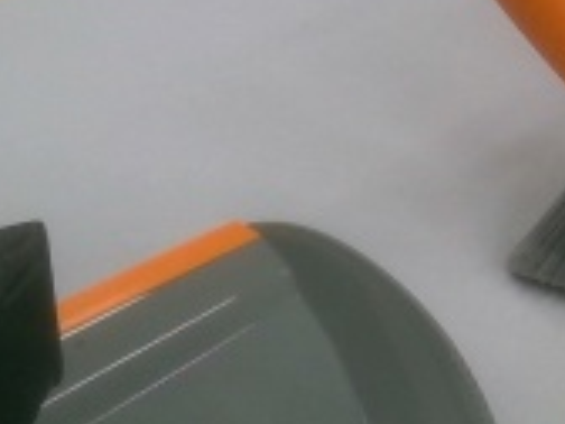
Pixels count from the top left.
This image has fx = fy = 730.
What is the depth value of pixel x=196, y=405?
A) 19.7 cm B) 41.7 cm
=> A
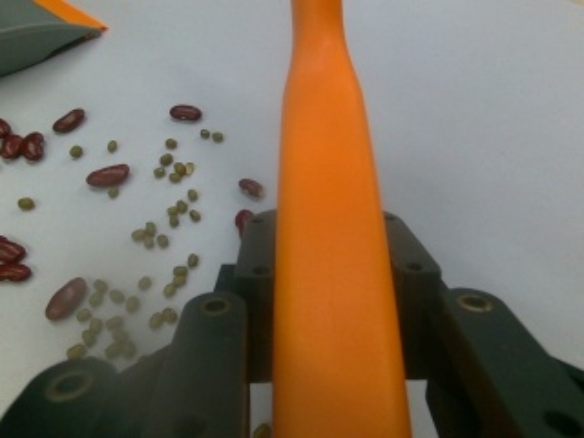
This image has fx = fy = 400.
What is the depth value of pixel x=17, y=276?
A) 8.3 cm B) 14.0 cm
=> B
